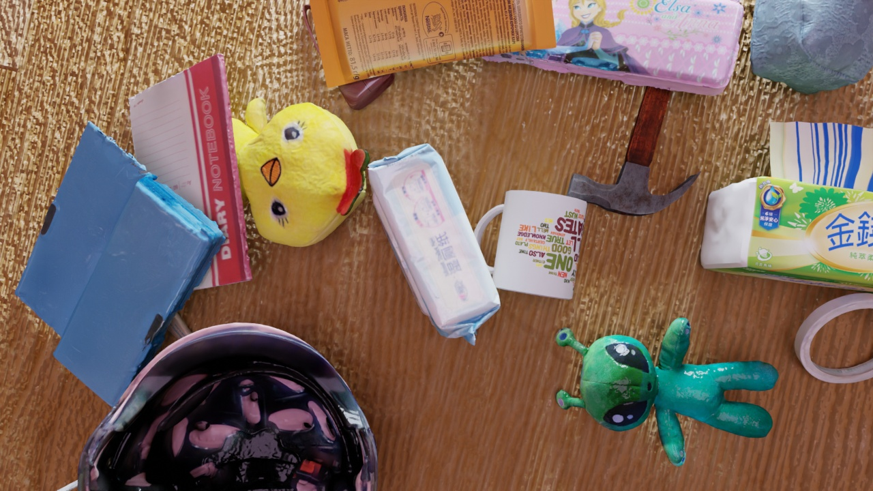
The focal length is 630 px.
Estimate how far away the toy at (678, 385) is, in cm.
57.5
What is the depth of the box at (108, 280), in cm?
59.7
